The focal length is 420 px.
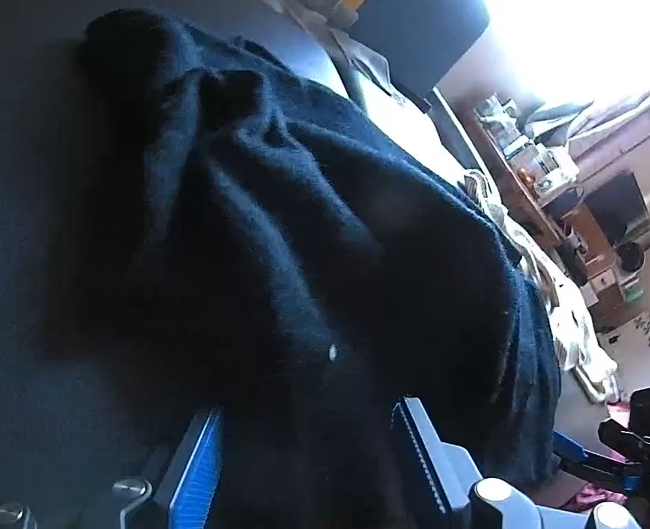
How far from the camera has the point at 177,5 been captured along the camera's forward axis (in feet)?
0.892

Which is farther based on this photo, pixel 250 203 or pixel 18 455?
pixel 250 203

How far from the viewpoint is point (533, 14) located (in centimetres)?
121.4

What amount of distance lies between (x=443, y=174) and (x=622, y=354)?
291.9cm

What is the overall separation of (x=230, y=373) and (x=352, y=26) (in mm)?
1015

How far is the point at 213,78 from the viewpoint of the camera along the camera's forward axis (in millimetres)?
150

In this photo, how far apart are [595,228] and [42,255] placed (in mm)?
2618

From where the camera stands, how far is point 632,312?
2560 mm

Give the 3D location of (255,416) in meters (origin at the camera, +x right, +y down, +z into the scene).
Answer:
(-0.022, 0.049, 0.130)

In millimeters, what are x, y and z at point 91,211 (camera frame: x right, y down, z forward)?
(-80, -19, 130)

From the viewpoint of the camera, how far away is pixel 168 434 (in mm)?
109

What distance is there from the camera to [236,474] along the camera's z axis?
0.381ft

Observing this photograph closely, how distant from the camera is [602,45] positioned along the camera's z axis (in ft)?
4.323

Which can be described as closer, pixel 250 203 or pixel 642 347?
pixel 250 203

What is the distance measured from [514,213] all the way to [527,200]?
109 millimetres

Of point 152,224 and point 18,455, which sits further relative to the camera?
point 152,224

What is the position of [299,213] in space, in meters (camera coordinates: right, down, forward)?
(-0.008, -0.017, 0.138)

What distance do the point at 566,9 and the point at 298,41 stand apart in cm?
139.3

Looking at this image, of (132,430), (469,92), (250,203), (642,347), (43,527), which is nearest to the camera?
(43,527)

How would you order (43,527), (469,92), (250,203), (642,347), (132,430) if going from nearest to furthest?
(43,527) < (132,430) < (250,203) < (469,92) < (642,347)

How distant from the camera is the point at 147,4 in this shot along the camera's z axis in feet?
0.791

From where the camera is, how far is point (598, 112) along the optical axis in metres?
1.510

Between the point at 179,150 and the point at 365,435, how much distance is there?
117 millimetres
